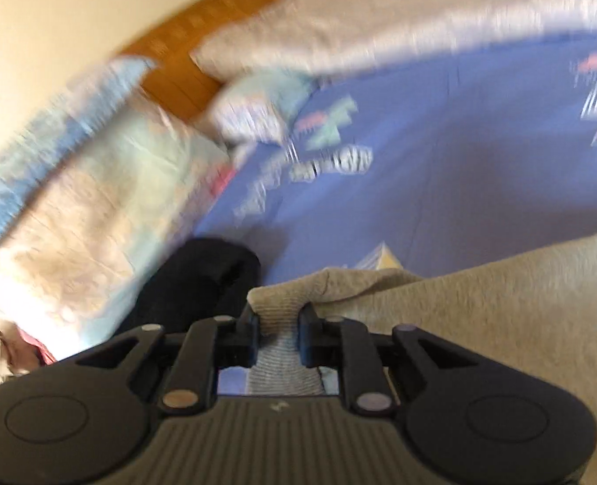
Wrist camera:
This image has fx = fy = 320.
The spot at pixel (30,69) — depth?
About 709 millimeters
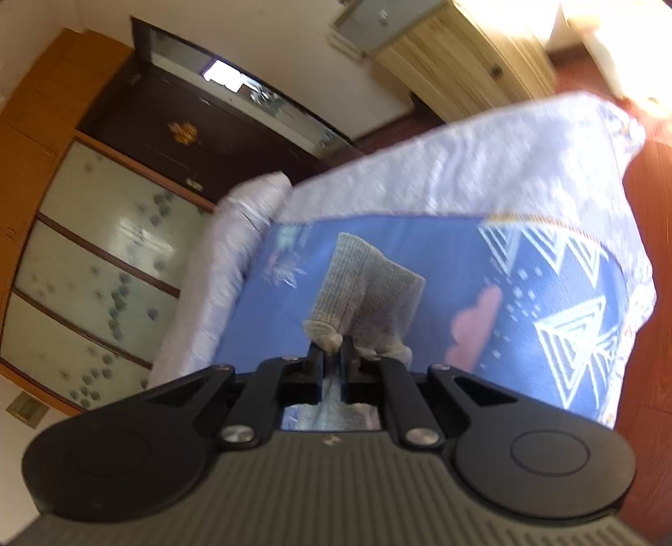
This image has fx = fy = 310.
The spot at pixel (203,64) — depth?
About 2530 millimeters
